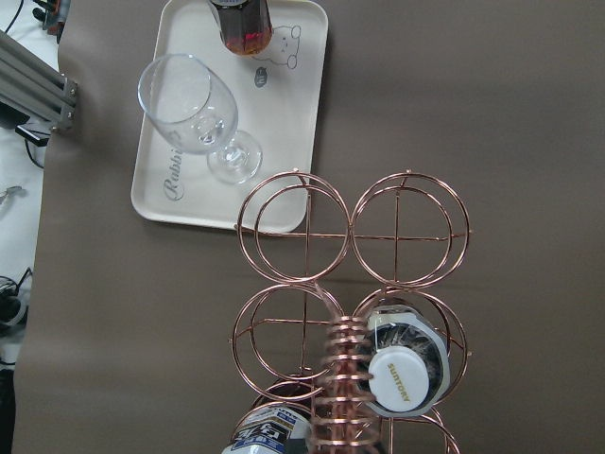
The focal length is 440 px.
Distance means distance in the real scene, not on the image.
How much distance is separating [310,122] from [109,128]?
0.862ft

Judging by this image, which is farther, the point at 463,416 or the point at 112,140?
the point at 112,140

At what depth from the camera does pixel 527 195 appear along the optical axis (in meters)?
0.516

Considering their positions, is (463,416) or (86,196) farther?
(86,196)

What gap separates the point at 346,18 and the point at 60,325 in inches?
20.88

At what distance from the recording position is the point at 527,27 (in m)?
0.540

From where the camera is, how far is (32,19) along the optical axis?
721 mm

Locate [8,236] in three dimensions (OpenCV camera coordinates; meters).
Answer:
(-0.455, 0.011, 0.676)

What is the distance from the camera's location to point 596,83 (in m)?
0.524

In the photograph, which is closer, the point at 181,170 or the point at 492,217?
the point at 492,217

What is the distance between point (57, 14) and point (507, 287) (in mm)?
761

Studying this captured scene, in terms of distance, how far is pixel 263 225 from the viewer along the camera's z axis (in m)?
0.538

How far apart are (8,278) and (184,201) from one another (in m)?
0.339

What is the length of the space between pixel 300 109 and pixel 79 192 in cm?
30.2

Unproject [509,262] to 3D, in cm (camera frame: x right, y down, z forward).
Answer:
(23.8, 3.8, 50.9)

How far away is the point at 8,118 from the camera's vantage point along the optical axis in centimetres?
66.6

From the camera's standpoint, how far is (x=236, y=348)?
0.525 metres

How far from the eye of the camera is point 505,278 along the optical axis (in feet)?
1.663

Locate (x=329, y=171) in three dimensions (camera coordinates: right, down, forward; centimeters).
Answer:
(3.3, -7.1, 54.1)

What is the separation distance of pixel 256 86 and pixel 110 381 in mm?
408

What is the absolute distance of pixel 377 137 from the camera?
54.1 cm
